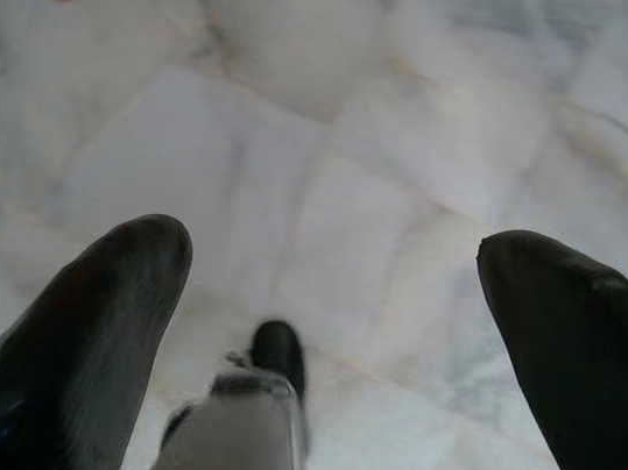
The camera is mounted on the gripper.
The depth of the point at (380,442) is 63 cm.
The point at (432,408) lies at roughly 63 cm from the camera.
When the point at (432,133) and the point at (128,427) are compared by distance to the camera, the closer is the point at (128,427).
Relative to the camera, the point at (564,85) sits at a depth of 69 cm.
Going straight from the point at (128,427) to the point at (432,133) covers 63 cm.
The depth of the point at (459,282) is 64 cm.
